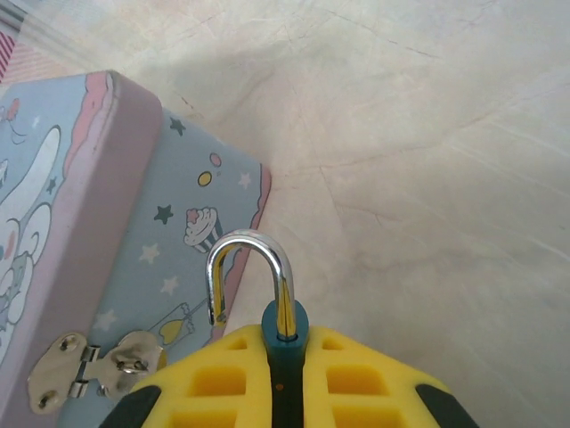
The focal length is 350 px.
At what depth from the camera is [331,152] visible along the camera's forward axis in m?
0.14

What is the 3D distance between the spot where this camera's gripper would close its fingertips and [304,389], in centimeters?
3.0

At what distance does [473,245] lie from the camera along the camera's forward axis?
102 mm

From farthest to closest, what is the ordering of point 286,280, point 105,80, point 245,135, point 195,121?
point 195,121, point 245,135, point 105,80, point 286,280

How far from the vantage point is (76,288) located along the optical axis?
0.306 ft

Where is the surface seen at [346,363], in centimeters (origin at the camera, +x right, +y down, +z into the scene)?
(1.3, 3.0, 7.2)

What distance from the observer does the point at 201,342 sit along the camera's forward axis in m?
0.14

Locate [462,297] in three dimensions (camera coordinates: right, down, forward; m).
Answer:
(0.053, 0.024, 0.100)

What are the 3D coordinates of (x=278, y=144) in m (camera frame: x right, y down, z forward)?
(-0.001, -0.032, 0.159)

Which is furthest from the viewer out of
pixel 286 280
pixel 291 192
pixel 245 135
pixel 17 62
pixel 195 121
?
pixel 17 62

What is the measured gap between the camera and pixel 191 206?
0.397ft

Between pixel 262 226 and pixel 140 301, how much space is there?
59mm

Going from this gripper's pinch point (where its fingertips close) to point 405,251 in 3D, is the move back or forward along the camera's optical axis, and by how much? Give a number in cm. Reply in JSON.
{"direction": "forward", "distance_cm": 2.0}

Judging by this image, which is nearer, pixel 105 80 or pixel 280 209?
pixel 105 80

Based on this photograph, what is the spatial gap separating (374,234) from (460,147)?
0.128ft

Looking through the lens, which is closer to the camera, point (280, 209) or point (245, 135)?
point (280, 209)

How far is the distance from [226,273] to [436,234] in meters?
0.08

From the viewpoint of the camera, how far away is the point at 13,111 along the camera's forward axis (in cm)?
14.9

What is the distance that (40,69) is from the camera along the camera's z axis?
0.43 metres

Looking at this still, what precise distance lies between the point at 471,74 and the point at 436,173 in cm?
3.5

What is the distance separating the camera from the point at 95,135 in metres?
0.09

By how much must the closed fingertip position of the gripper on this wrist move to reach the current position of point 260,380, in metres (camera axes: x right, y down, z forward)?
(-0.005, -0.004, -0.027)

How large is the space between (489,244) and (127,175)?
105mm

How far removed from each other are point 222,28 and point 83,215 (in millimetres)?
165

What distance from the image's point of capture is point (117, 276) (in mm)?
103

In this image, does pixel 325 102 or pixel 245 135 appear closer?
pixel 325 102

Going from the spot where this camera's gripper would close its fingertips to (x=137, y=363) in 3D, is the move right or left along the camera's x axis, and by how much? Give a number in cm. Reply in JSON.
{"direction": "left", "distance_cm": 4.8}
